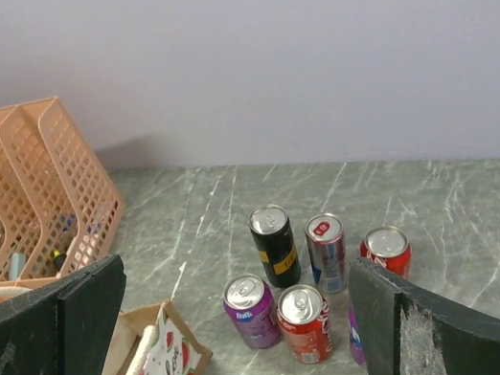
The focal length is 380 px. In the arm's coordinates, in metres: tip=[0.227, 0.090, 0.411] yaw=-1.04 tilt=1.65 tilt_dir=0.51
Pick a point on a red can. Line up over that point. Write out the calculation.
Red can: pixel (304, 322)
Spot straight below the gripper: below the image
Offset right in the image ≈ 0.000 m
Offset up in the image ≈ 0.125 m
Image right, in the arm's axes = (cos(yaw), sin(yaw)) = (cos(-1.04), sin(-1.04)) = (0.506, -0.862)
Image up, in the arm's axes = (-sin(yaw), cos(yaw)) = (0.862, 0.506)
Move = offset right * image right + offset up * image up = 0.000 * (0.506, -0.862) + 0.125 * (0.862, 0.506) = (0.108, 0.063) m
Goal = tip + move = (0.227, 0.090) + (0.108, 0.063) = (0.335, 0.153) m
Length of the move = sqrt(0.108^2 + 0.063^2) = 0.125 m
Lined up already (within 0.02 m)? 0.125 >= 0.02, so no
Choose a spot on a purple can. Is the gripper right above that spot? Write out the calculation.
Purple can: pixel (248, 298)
Spot straight below the gripper: below the image
Offset right in the image ≈ -0.066 m
Offset up in the image ≈ 0.166 m
Image right, in the arm's axes = (cos(yaw), sin(yaw)) = (cos(-1.04), sin(-1.04)) = (0.506, -0.862)
Image up, in the arm's axes = (-sin(yaw), cos(yaw)) = (0.862, 0.506)
Move = offset right * image right + offset up * image up = -0.066 * (0.506, -0.862) + 0.166 * (0.862, 0.506) = (0.110, 0.141) m
Goal = tip + move = (0.227, 0.090) + (0.110, 0.141) = (0.337, 0.231) m
Length of the move = sqrt(0.110^2 + 0.141^2) = 0.179 m
Lined up (within 0.02 m)? 0.179 >= 0.02, so no
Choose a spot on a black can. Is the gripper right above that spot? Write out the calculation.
Black can: pixel (269, 222)
Spot straight below the gripper: below the image
Offset right in the image ≈ -0.029 m
Offset up in the image ≈ 0.264 m
Image right, in the arm's axes = (cos(yaw), sin(yaw)) = (cos(-1.04), sin(-1.04)) = (0.506, -0.862)
Image up, in the arm's axes = (-sin(yaw), cos(yaw)) = (0.862, 0.506)
Move = offset right * image right + offset up * image up = -0.029 * (0.506, -0.862) + 0.264 * (0.862, 0.506) = (0.213, 0.159) m
Goal = tip + move = (0.227, 0.090) + (0.213, 0.159) = (0.440, 0.249) m
Length of the move = sqrt(0.213^2 + 0.159^2) = 0.266 m
Lined up (within 0.02 m)? 0.266 >= 0.02, so no
